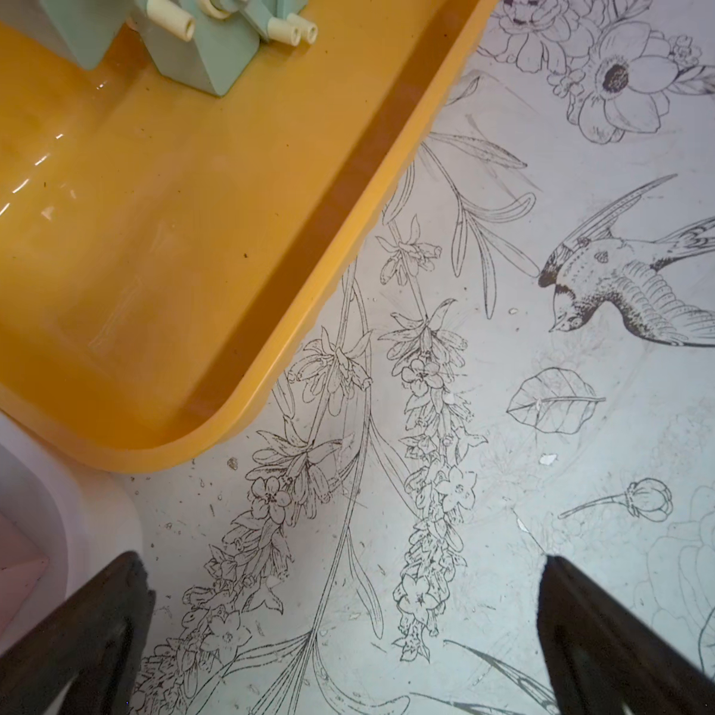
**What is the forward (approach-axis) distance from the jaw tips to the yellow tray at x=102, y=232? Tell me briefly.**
18.9 cm.

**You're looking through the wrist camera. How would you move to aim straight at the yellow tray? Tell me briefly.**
Shift 14.8 cm left and 3.7 cm up.

